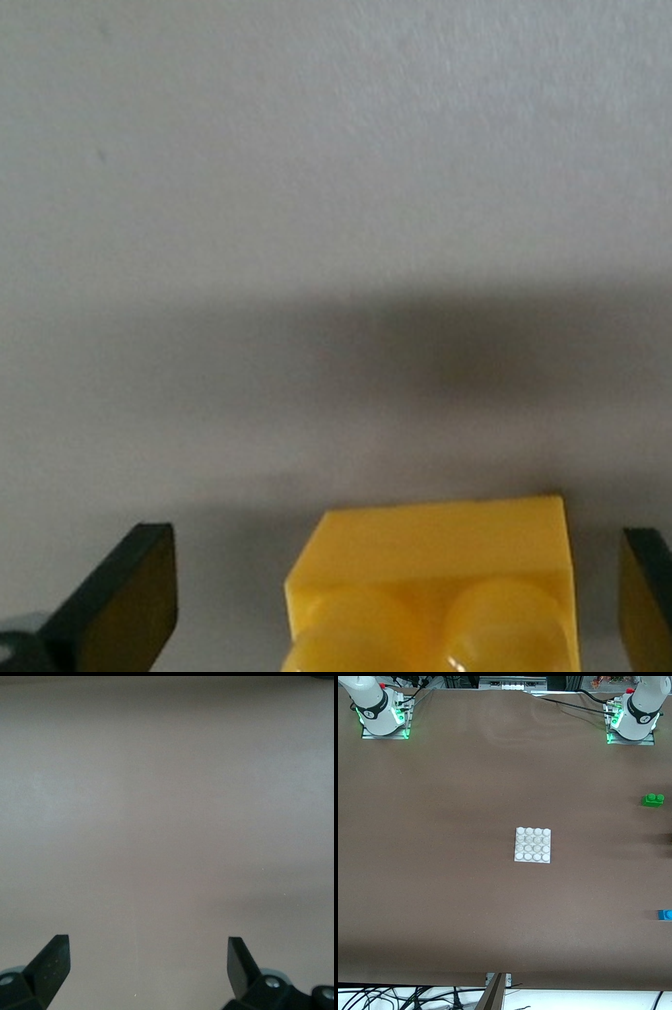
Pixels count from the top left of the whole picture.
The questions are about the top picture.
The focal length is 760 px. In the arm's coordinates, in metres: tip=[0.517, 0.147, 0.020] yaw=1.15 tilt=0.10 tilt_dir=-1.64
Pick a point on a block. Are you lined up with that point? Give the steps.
Block: pixel (430, 612)
Where the gripper would land: (401, 543)
Error right in the picture ≈ 0.007 m
Error up in the picture ≈ -0.008 m
Picture right, in the arm's axes = (cos(yaw), sin(yaw)) = (cos(1.15), sin(1.15)) = (0.408, 0.913)
Picture up, in the arm's axes = (-sin(yaw), cos(yaw)) = (-0.913, 0.408)
Move = error right · picture right + error up · picture up = 0.007 · (0.408, 0.913) + (-0.008) · (-0.913, 0.408) = (0.010, 0.003) m
Target = tip + move = (0.517, 0.147) + (0.010, 0.003) = (0.527, 0.150) m
Length of the move = √(0.010² + 0.003²) = 0.010 m
Lined up (within 0.02 m)? 0.010 < 0.02, so yes
